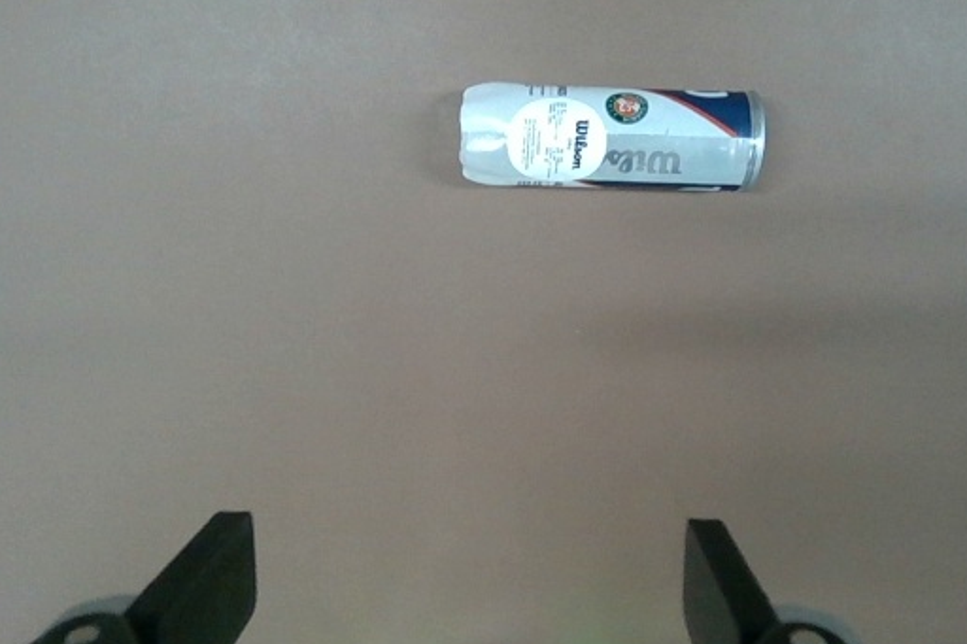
to point at the can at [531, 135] how must the gripper move in left right and up down
1.9 centimeters to the right, then 13.5 centimeters up

How much does the wrist need to advance for the fingertips to be even with the can?
36.4 centimeters

